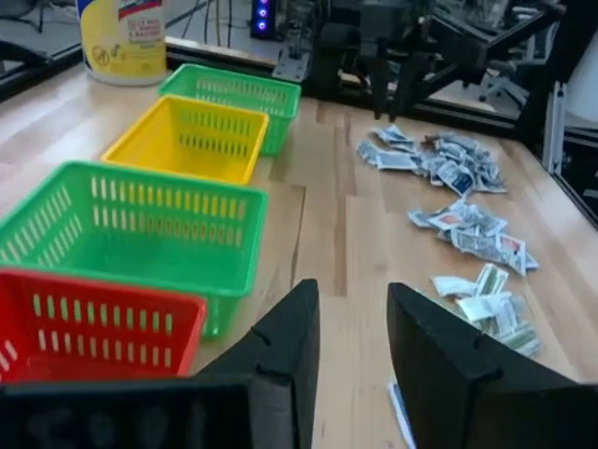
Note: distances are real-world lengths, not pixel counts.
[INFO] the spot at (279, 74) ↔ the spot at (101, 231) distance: 17.6 inches
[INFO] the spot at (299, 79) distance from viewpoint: 25.9 inches
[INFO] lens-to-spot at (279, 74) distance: 26.4 inches
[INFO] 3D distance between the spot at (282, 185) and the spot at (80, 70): 14.6 inches
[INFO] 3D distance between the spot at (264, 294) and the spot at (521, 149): 21.4 inches
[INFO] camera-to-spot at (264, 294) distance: 12.1 inches
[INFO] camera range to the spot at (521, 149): 25.3 inches
